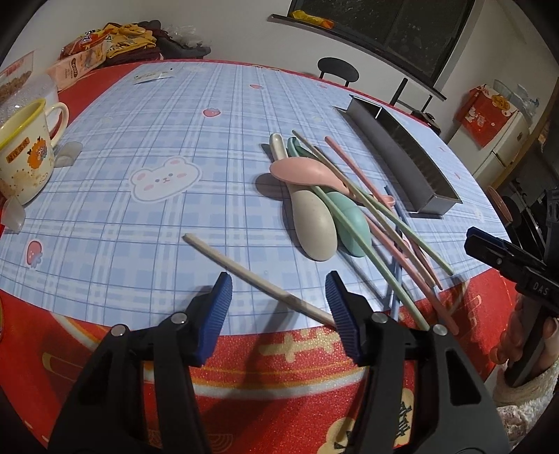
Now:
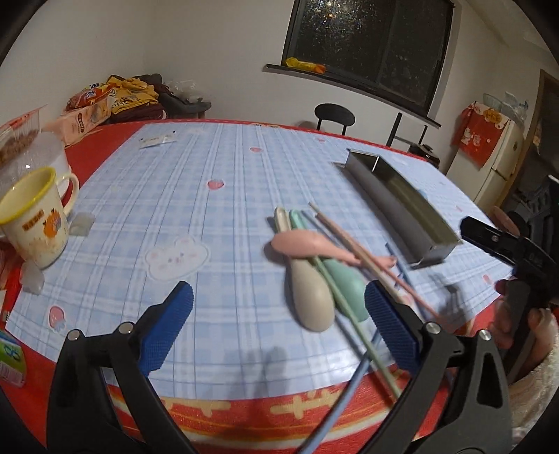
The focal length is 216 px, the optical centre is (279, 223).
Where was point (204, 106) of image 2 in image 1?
[203, 51]
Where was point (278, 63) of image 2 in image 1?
[285, 14]
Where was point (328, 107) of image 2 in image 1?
[332, 61]
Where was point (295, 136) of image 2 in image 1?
[297, 80]
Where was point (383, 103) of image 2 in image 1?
[389, 66]
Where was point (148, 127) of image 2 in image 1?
[144, 66]
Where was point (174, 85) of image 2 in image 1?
[173, 30]
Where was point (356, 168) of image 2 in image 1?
[358, 113]
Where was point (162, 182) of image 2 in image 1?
[155, 110]
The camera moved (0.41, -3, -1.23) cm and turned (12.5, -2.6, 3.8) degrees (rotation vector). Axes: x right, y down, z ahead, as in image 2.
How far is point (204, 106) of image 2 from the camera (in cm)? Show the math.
Match in image 1: (203, 51)
Lens distortion: too large to triangulate
Depth ~ 93.1 cm
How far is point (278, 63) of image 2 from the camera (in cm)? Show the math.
Match in image 1: (285, 14)
Lens distortion: too large to triangulate
Depth ~ 101.9 cm
